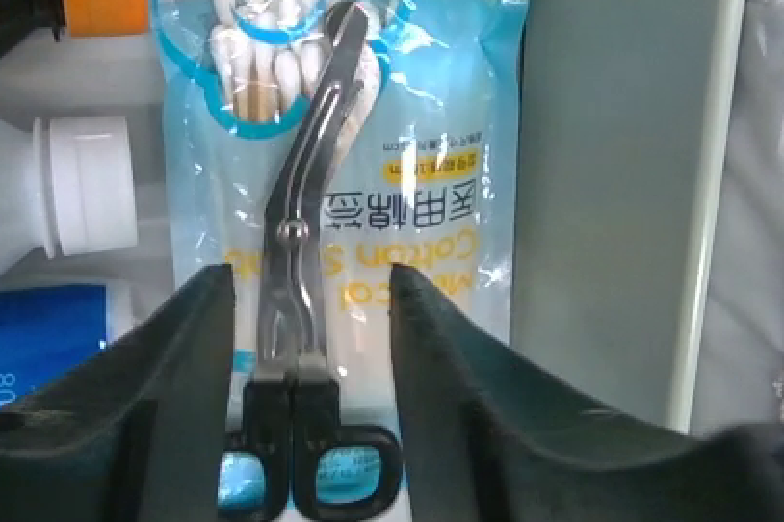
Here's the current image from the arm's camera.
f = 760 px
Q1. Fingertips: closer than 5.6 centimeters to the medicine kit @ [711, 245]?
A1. No

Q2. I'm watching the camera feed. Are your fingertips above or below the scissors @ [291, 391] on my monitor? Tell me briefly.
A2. The fingertips appear above the scissors @ [291, 391] in the frame.

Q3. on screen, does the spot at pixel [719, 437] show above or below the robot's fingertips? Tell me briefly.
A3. The spot at pixel [719, 437] appears below the robot's fingertips in the 2D image.

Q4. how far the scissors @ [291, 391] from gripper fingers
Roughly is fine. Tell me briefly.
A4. About 6 centimeters straight-line.

